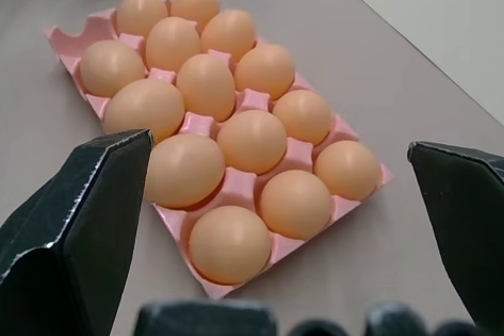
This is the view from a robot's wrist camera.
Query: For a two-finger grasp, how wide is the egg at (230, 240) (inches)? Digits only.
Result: 1.6
